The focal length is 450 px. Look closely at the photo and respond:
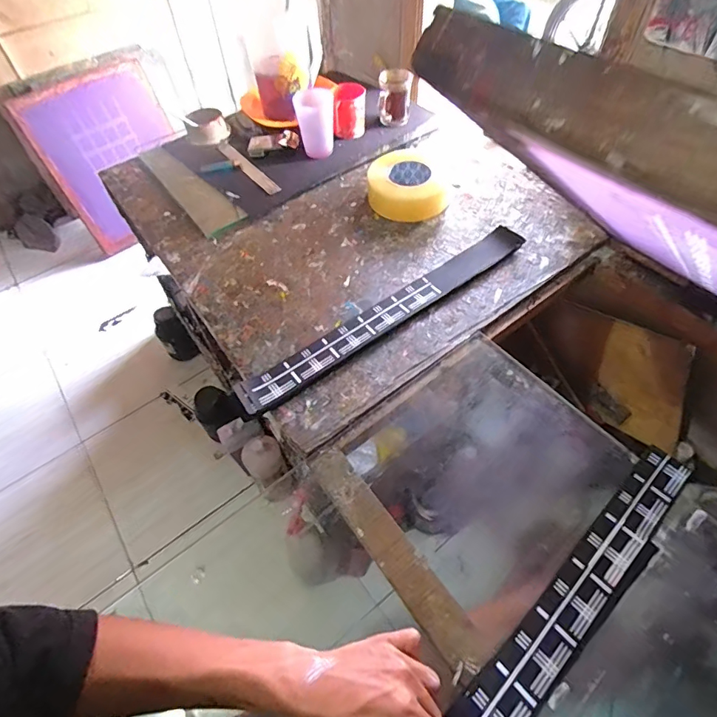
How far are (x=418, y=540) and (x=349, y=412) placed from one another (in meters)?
0.617

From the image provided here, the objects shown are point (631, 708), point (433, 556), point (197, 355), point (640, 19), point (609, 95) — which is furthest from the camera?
point (197, 355)

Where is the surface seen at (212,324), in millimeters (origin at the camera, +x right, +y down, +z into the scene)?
(-219, -52, 671)

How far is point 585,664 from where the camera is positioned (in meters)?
0.427

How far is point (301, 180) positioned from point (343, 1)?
1.911 ft

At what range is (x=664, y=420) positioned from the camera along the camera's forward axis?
3.011ft

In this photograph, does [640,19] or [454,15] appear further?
[640,19]

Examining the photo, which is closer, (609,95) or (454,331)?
(609,95)

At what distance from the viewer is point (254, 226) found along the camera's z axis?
795 millimetres

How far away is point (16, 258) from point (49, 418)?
65.8 centimetres

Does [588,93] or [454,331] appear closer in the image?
[588,93]

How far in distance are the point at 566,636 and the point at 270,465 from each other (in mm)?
715

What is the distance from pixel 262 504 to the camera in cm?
112.6

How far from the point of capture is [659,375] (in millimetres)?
883

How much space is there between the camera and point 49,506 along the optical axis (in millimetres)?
1615

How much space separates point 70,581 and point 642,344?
6.373 ft

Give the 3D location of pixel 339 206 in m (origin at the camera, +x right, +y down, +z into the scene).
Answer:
(-0.035, -0.281, 0.813)

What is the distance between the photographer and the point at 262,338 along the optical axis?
0.649 metres

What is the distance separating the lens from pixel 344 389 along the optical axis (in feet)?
1.954

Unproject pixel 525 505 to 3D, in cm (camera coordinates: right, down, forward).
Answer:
(36.0, 31.6, 100.2)

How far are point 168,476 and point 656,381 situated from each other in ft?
4.250

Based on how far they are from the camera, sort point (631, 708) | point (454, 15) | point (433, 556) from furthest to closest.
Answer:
point (433, 556) → point (631, 708) → point (454, 15)

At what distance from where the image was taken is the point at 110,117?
1.501 metres
